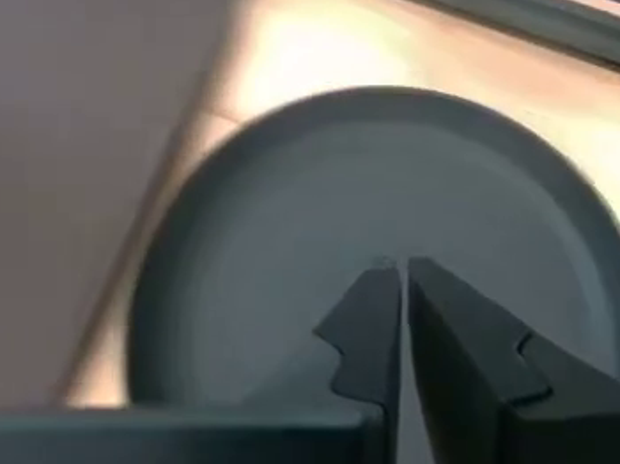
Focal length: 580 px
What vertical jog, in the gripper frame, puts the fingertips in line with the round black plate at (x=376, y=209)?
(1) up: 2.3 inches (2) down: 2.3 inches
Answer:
(2) down: 2.3 inches
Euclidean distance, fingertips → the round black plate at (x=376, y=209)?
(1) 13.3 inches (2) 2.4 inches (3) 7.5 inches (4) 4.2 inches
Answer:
(3) 7.5 inches
